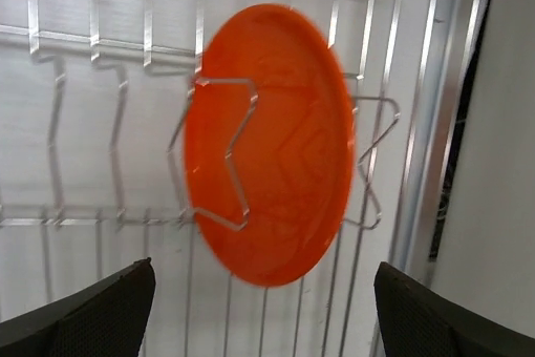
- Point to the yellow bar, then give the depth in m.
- no yellow bar in view
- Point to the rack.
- [48, 219]
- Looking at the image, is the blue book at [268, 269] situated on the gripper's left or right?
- blue book not found
